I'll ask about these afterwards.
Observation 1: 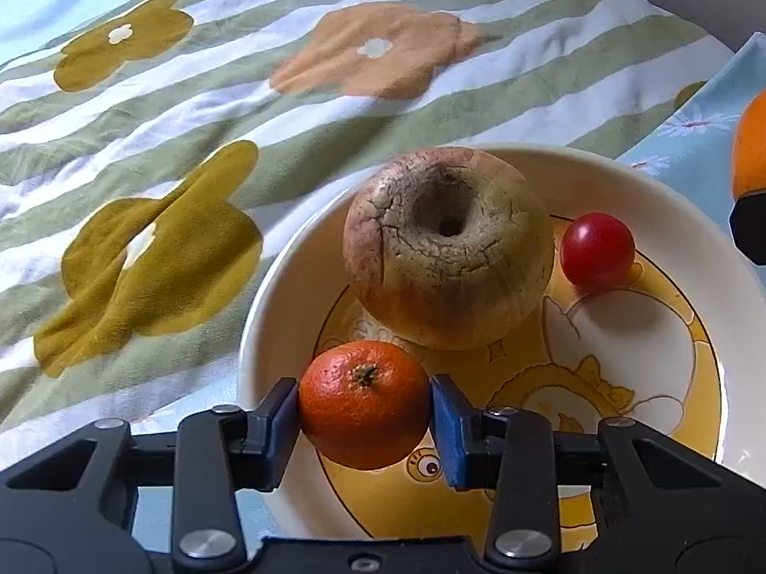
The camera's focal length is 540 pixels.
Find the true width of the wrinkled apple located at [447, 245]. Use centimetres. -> 6.9 cm
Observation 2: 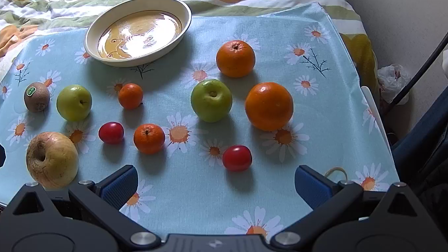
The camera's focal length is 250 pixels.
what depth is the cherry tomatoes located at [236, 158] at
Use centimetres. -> 26.7 cm
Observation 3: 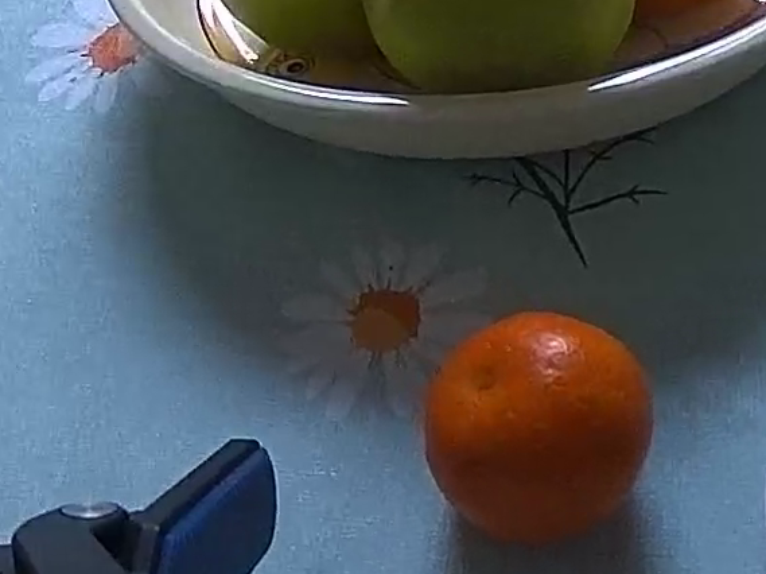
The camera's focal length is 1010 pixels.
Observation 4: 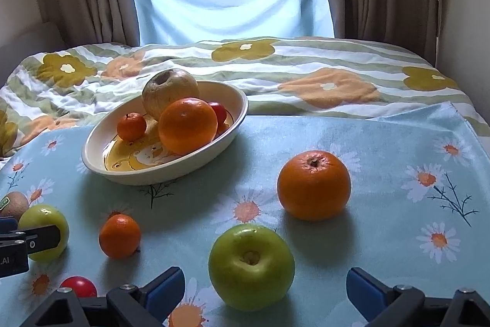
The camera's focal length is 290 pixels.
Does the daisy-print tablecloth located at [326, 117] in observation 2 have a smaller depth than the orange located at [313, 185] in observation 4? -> no
